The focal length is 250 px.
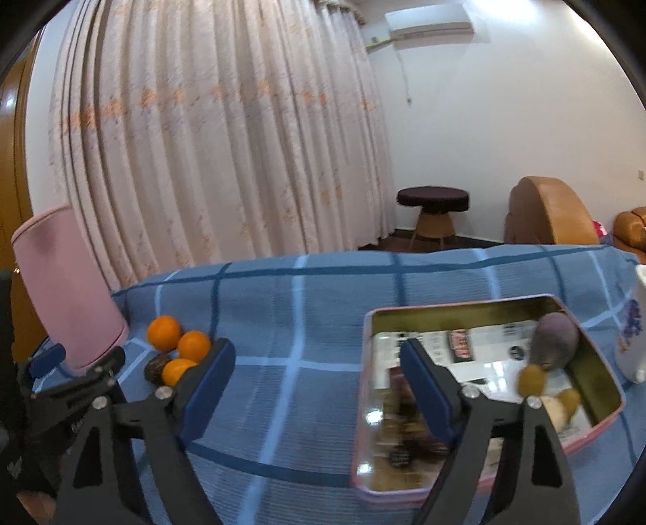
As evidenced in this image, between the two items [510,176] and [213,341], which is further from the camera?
[510,176]

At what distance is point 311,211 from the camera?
1.481 m

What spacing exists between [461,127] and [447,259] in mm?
2280

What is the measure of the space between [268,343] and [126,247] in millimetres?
883

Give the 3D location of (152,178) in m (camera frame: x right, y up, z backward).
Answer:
(-0.648, 0.390, -0.776)

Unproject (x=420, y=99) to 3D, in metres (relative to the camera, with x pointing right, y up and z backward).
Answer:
(0.991, 1.668, -1.731)

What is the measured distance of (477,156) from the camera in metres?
1.708

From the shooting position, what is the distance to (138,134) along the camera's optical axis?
0.682 m

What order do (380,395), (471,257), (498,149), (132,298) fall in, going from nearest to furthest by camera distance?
(380,395) < (471,257) < (132,298) < (498,149)

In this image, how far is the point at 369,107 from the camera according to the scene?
1.813 m

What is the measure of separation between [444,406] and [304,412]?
0.135 m

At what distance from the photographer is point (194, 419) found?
67mm

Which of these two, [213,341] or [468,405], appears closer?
[468,405]

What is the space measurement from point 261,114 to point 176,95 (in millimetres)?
465

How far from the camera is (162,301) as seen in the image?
0.975 ft

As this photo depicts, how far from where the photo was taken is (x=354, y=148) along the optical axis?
1809 millimetres

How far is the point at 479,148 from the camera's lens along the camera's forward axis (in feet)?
5.433

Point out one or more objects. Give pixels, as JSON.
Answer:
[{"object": "small yellow-green fruit", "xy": [531, 380]}, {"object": "rectangular pink metal tin", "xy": [598, 360]}, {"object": "purple rounded fruit", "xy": [555, 339]}]
